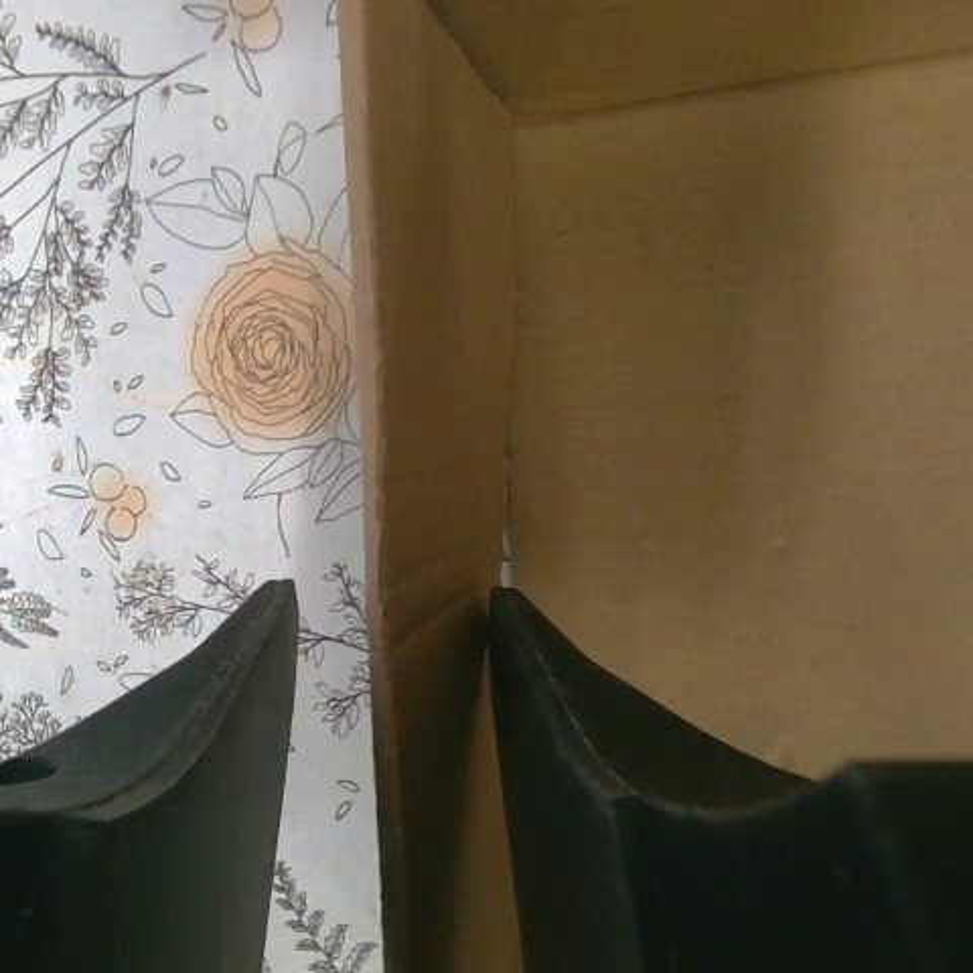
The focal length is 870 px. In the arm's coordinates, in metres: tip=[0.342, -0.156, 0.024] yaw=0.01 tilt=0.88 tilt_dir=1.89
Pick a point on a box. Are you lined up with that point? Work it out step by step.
Box: at (807, 278)
Spot straight below the gripper: (435, 587)
Gap right in the image ≈ 0.065 m
Gap up in the image ≈ 0.054 m
Image right, in the arm's axes = (cos(yaw), sin(yaw)) = (cos(0.01), sin(0.01)) = (1.000, 0.010)
Image up, in the arm's axes = (-sin(yaw), cos(yaw)) = (-0.010, 1.000)
Move = gap right × image right + gap up × image up = 0.065 × (1.000, 0.010) + 0.054 × (-0.010, 1.000) = (0.064, 0.055) m
Target = tip + move = (0.342, -0.156) + (0.064, 0.055) = (0.406, -0.101) m
Distance to move = √(0.064² + 0.055²) = 0.084 m
Lined up (within 0.02 m)? 0.084 ≥ 0.02, so no
